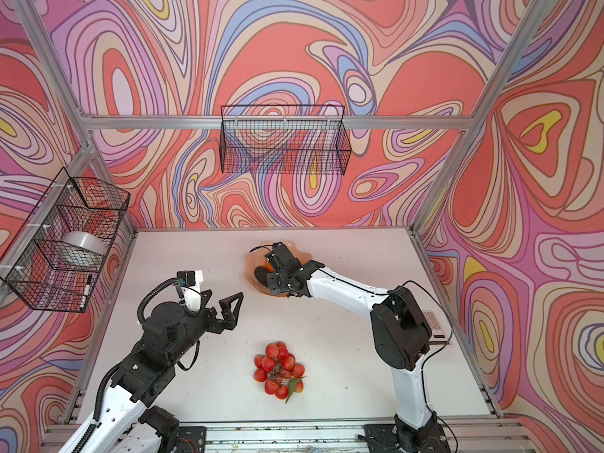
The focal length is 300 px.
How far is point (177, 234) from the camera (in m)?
1.272
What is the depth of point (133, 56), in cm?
81.0
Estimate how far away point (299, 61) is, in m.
0.831
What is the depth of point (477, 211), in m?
0.920
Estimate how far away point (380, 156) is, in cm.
104.5
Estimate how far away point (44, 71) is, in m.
0.784
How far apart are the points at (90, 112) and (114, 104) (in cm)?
8.0
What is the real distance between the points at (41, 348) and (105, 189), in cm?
45.3
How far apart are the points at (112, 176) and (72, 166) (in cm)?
20.2
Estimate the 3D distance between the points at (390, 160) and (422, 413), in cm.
81.1
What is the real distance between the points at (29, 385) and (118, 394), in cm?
40.1
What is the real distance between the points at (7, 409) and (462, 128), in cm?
142.9
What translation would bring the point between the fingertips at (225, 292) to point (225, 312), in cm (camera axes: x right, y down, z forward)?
1.1, 3.1, -9.7
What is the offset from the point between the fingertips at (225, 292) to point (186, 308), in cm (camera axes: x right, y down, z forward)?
-6.7, 1.9, -10.9
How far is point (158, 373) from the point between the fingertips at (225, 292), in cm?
25.1
